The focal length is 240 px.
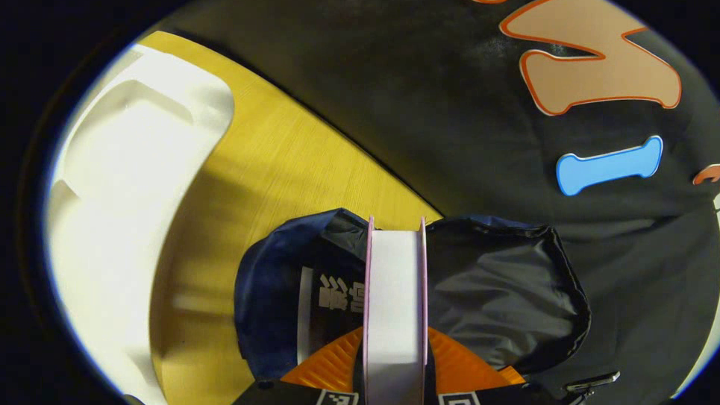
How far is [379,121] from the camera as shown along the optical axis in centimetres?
38.3

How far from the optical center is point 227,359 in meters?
0.194

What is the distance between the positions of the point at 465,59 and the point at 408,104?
12.3 cm

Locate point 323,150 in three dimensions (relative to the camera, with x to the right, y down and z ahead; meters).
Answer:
(-0.068, -0.108, 0.422)

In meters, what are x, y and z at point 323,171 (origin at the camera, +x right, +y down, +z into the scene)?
(-0.065, -0.061, 0.413)

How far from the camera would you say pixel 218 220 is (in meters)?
0.267

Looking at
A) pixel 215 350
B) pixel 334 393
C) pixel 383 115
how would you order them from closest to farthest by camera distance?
pixel 334 393 → pixel 215 350 → pixel 383 115

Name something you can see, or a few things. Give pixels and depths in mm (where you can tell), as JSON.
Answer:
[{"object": "schoolbag", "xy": [497, 294]}, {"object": "white bookshelf", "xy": [124, 205]}, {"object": "book", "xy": [394, 309], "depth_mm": 111}, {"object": "yellow table", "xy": [273, 159], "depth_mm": 348}]

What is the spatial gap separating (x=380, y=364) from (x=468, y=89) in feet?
1.143

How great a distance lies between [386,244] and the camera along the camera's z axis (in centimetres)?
13.5

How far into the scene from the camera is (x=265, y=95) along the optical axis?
350 millimetres

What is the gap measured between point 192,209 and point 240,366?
223 millimetres

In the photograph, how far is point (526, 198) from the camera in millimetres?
466

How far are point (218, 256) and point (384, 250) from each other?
0.229 m

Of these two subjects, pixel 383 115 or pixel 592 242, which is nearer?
pixel 383 115

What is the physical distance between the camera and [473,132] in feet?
1.127

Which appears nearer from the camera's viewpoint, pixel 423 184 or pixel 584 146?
pixel 584 146

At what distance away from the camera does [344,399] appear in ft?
0.182
